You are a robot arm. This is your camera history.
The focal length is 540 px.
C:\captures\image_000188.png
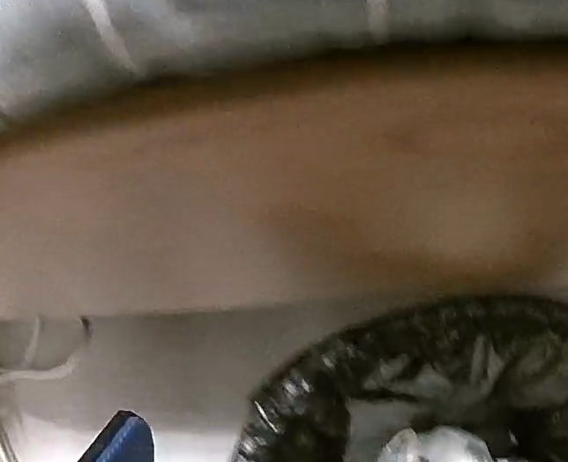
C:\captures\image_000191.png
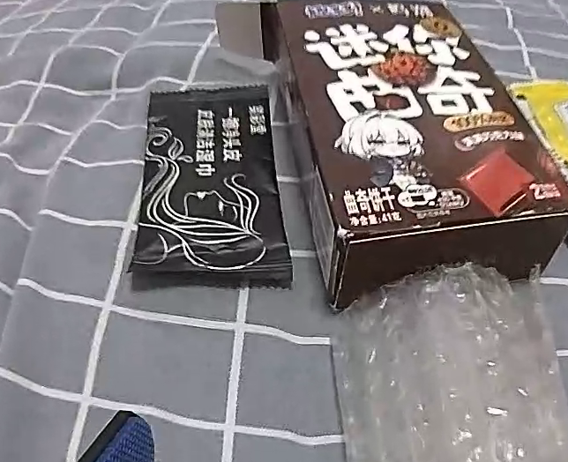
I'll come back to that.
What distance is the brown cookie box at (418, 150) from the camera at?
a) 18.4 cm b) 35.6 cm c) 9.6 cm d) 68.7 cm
a
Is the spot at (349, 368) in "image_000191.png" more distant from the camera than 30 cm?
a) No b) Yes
a
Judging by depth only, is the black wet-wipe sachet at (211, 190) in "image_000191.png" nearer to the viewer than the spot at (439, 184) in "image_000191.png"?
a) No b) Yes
a
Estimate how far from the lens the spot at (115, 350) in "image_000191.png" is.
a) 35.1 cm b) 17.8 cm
b
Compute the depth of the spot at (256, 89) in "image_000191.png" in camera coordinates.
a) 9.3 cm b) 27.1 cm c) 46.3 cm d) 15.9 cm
b
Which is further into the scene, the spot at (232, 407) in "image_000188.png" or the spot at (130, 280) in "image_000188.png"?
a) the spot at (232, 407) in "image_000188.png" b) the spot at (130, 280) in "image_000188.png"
a
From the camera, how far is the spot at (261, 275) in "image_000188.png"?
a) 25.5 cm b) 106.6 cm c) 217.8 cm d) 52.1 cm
a
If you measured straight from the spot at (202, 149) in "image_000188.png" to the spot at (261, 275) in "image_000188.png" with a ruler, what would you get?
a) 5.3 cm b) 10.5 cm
b
